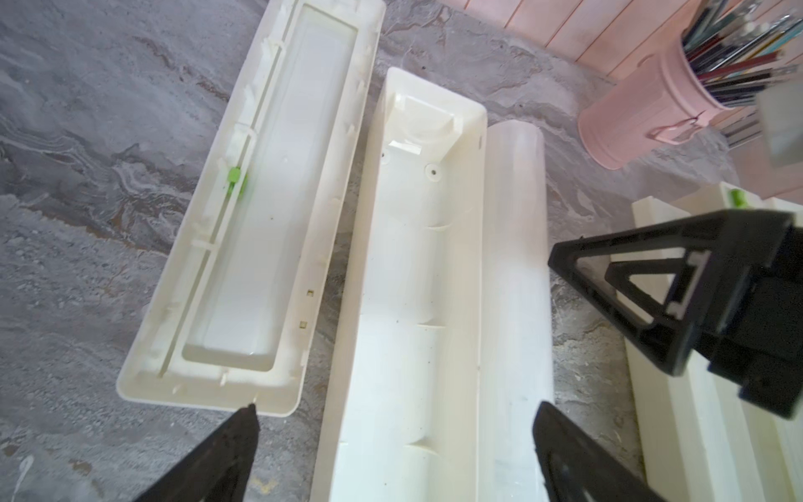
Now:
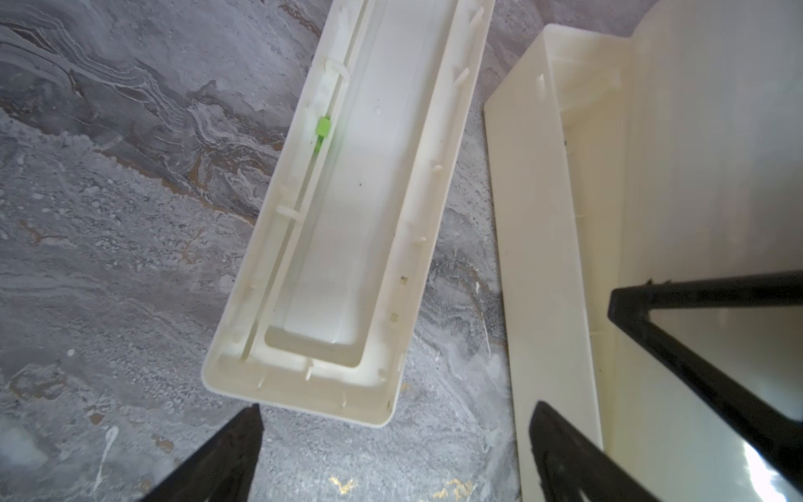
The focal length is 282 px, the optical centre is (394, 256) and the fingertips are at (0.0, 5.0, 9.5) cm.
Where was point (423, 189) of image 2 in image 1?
[323, 218]
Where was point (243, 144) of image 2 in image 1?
[164, 193]
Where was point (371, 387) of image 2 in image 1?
[282, 386]
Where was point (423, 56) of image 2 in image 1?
[321, 119]
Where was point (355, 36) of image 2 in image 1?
[260, 105]
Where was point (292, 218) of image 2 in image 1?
[207, 250]
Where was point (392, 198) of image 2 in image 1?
[298, 228]
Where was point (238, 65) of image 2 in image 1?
[160, 130]
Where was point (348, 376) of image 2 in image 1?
[261, 379]
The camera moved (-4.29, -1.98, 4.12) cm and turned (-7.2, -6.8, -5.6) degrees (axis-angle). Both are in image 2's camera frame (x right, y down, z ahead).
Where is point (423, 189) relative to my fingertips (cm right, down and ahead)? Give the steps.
Match in image 1: (323, 218)
Lens distortion: small
Without the rotation = (323, 218) rotated by (7.2, 6.8, 5.6) degrees = (362, 177)
Disparity in x = 362 − 423 = -61 px
Pixels from centre = 362 − 394 = -32 px
Depth = (focal length × move right − pixels from centre × move ahead) / disparity = (282 × (-4.29) − (-32) × 4.12) / (-61) = (-1209.78 − (-131.84)) / (-61) = -1077.94 / (-61) = 17.7 cm
Right of the camera ≈ 1.8 cm
Down from the camera ≈ -3.9 cm
From the fingertips = (right, down, depth) − fingertips = (1.8, -3.9, 17.7) − (0.0, 5.0, 9.5) = (1.8, -8.9, 8.2) cm
Is that point where the fingertips would close? no
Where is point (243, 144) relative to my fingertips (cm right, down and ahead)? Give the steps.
Match in image 1: (164, 193)
Lens distortion: small
Without the rotation = (164, 193) rotated by (7.2, 6.8, 5.6) degrees = (216, 142)
Disparity in x = 216 − 243 = -27 px
Pixels from centre = 216 − 394 = -178 px
Depth = (focal length × move right − pixels from centre × move ahead) / disparity = (282 × (-4.29) − (-178) × 4.12) / (-27) = (-1209.78 − (-733.36)) / (-27) = -476.42 / (-27) = 17.6 cm
Right of the camera ≈ -9.4 cm
Down from the camera ≈ -6.6 cm
From the fingertips = (right, down, depth) − fingertips = (-9.4, -6.6, 17.6) − (0.0, 5.0, 9.5) = (-9.4, -11.6, 8.1) cm
Is that point where the fingertips would close? no
